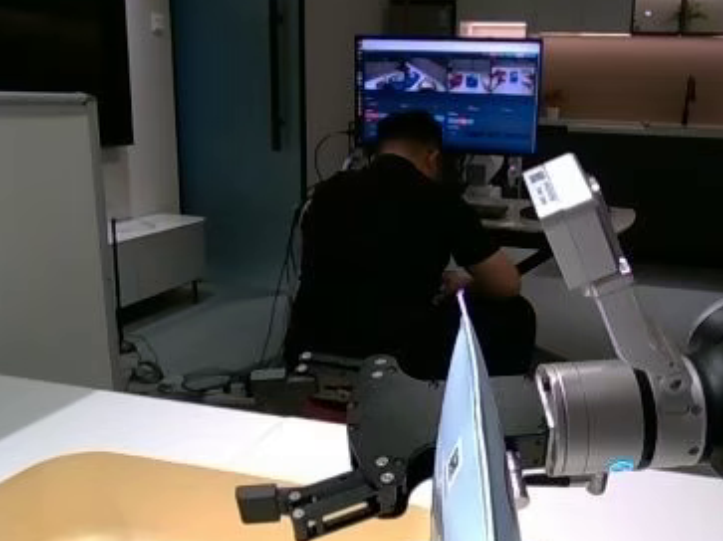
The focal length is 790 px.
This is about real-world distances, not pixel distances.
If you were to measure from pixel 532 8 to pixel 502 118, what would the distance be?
3.070 m

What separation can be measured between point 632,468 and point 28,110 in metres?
1.088

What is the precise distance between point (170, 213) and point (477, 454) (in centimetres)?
403.3

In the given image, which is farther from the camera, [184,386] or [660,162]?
[660,162]

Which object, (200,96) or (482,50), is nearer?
(482,50)

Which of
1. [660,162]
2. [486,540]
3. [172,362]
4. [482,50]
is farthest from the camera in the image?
[660,162]

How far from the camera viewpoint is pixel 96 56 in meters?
3.406

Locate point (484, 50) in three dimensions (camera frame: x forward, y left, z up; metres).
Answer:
(2.230, -0.352, 0.621)

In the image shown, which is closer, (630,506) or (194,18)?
(630,506)

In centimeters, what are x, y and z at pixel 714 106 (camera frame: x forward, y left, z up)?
(462.2, -214.2, 100.3)

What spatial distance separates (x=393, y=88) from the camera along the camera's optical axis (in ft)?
7.800

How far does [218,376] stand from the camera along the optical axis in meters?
2.926

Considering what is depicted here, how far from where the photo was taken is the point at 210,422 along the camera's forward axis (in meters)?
0.916

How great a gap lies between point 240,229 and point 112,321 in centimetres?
259.7

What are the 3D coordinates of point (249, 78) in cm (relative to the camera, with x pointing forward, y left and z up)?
(385.0, 51.8, 90.6)

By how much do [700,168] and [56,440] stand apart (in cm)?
414.2

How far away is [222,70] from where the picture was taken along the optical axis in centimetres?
388.8

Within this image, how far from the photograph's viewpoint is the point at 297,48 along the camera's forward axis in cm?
376.8

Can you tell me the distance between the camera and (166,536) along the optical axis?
65.3 cm

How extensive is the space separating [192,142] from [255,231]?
53.6 centimetres

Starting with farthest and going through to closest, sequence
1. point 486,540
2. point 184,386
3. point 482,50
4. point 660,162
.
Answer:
point 660,162 → point 184,386 → point 482,50 → point 486,540

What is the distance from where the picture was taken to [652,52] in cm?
470.7

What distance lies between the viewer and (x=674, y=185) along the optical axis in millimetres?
4344
